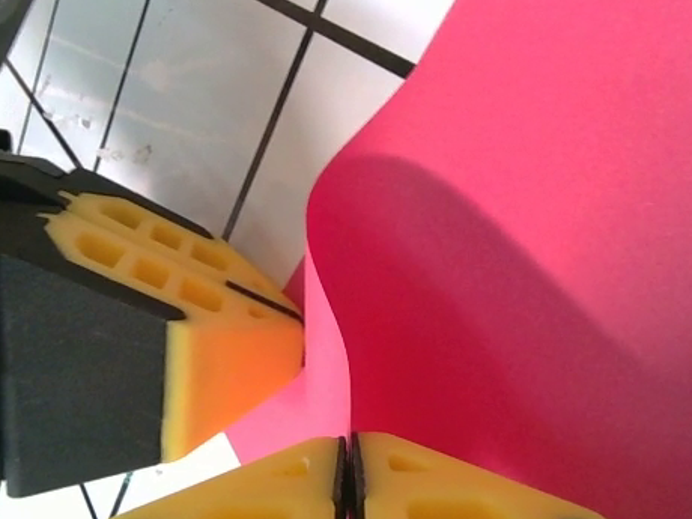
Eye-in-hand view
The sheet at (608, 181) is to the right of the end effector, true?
Yes.

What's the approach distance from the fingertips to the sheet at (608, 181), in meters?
0.026

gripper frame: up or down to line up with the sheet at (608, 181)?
up

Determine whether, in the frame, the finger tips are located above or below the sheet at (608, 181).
Below.

